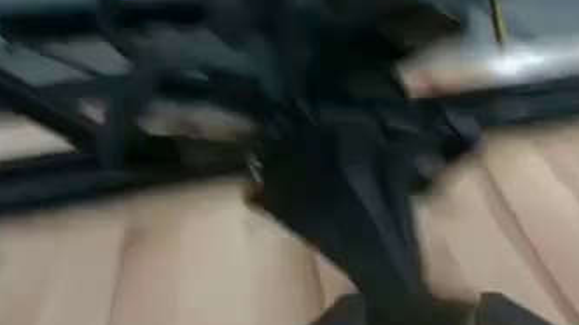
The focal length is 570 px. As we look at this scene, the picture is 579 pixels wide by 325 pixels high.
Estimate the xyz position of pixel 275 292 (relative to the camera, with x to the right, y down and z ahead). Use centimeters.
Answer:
(-0.9, 8.5, 37.0)

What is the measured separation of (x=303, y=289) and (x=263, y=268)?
3.8 centimetres

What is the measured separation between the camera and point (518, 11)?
3.316 m

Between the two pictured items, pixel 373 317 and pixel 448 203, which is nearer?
pixel 373 317

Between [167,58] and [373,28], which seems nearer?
[167,58]

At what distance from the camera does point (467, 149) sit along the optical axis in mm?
289

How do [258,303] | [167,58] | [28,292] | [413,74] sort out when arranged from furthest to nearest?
1. [413,74]
2. [28,292]
3. [258,303]
4. [167,58]

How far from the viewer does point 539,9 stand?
329.9 centimetres

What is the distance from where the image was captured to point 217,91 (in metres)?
0.201

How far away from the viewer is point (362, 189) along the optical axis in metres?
0.210

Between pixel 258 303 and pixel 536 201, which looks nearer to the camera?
pixel 258 303

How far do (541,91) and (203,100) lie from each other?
436mm

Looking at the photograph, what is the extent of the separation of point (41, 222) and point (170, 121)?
32.2 cm

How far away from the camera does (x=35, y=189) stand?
497 mm

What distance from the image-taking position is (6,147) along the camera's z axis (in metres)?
0.576

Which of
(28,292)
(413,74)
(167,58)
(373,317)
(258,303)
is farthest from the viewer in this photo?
(413,74)

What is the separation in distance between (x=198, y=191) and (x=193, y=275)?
0.350 feet

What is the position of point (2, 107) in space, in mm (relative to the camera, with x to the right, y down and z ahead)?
(-202, -37, 444)

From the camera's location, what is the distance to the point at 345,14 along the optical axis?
222 mm

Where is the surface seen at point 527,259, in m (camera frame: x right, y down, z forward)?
(0.160, 0.065, 0.361)

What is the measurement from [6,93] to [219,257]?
19.1cm

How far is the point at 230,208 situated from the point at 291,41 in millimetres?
254

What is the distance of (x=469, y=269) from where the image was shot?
0.361 meters
